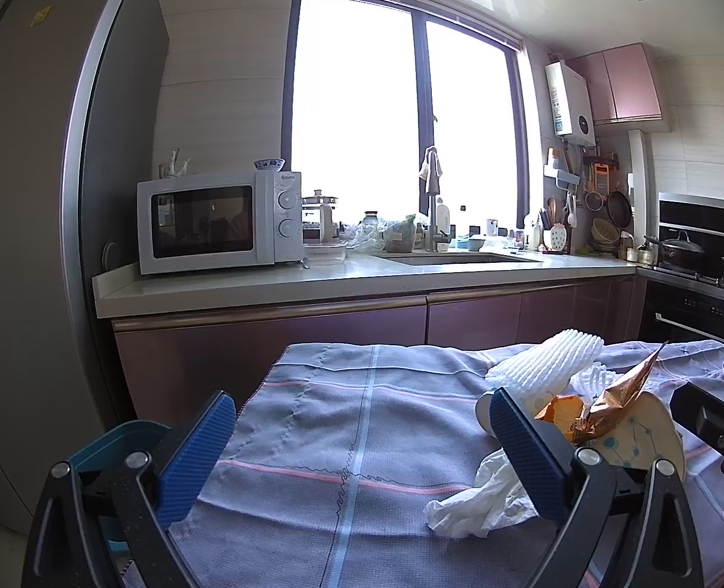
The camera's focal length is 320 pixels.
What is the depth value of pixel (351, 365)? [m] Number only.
0.437
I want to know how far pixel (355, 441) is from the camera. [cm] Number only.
28.2
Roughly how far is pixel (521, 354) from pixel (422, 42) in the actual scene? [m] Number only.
1.792
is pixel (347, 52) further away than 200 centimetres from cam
No
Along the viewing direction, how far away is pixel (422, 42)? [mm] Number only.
1328
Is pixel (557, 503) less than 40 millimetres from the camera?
No
